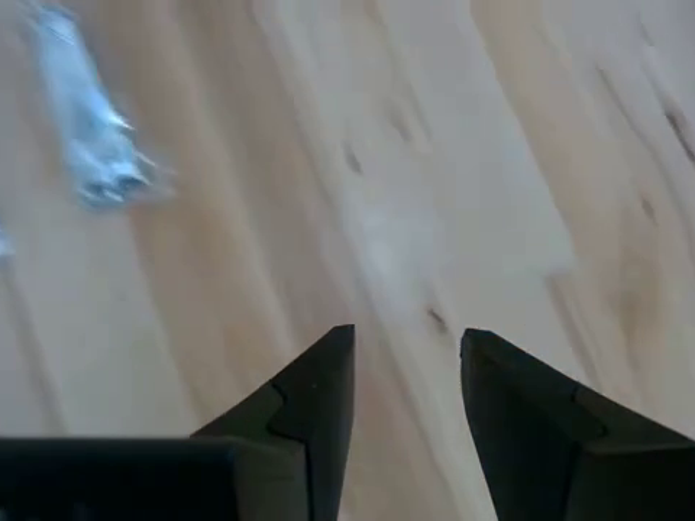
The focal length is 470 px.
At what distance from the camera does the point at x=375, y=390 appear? 18.8 cm or so.
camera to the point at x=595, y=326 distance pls 20.5 cm or so.
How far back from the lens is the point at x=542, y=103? 21.8 cm or so.
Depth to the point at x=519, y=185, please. Roughly 21.0 cm.
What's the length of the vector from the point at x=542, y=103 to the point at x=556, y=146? Straight line: 2.2 cm.
